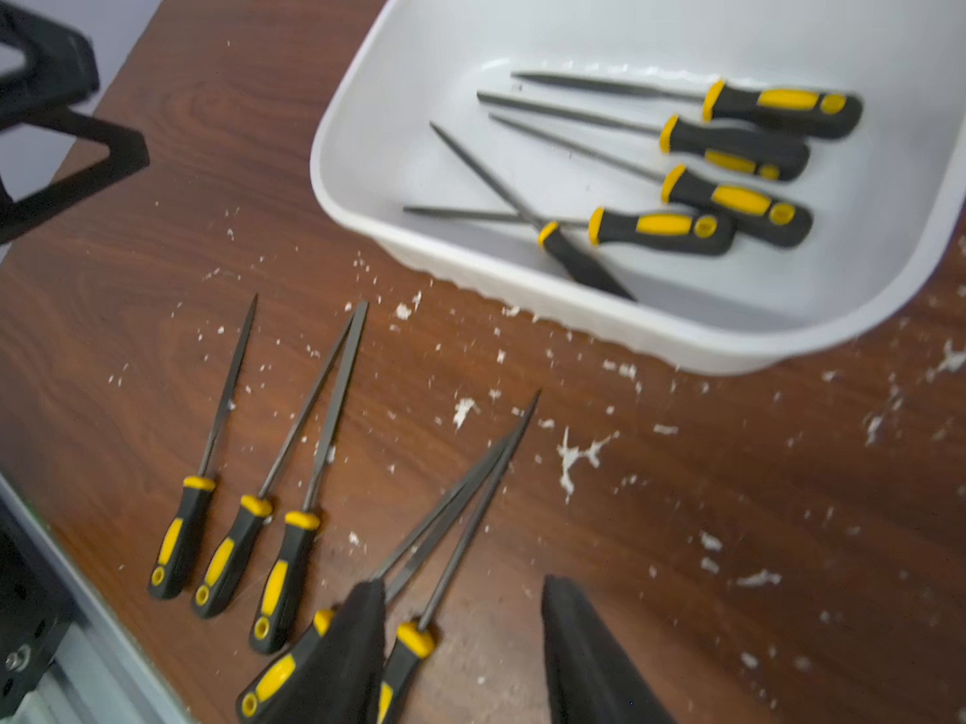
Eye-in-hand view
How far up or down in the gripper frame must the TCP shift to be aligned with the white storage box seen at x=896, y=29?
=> 114 millimeters up
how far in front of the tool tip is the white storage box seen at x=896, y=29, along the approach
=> 130 millimeters
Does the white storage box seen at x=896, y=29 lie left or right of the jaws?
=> right
